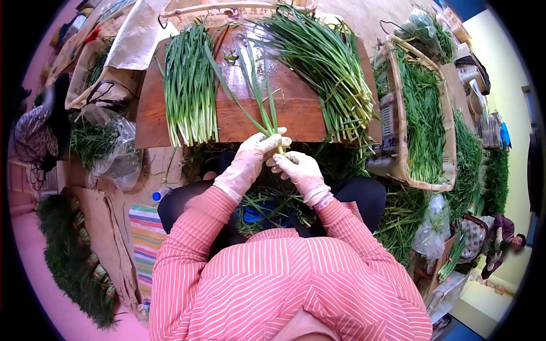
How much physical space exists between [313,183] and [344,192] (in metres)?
0.13

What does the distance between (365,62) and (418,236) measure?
41.78 inches

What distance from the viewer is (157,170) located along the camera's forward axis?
75.4 cm

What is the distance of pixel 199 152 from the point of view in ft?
2.46

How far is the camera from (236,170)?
31.6 centimetres

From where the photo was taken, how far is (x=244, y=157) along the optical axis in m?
0.32

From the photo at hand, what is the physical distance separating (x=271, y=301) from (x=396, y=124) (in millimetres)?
655

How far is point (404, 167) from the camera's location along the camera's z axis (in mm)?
466

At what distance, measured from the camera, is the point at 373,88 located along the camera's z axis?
0.44 meters

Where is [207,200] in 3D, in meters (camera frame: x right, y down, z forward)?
(-0.121, 0.050, 0.293)

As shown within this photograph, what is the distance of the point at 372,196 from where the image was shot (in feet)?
1.19

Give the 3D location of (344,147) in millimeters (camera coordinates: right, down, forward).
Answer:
(312, -117, 739)

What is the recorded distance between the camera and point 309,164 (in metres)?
0.35

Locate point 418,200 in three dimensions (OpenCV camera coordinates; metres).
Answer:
(0.871, 0.167, 0.784)

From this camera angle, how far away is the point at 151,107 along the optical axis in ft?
1.36

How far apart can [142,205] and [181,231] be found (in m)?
0.70

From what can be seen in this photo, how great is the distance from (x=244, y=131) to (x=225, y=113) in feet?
0.24

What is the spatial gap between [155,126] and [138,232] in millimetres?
706
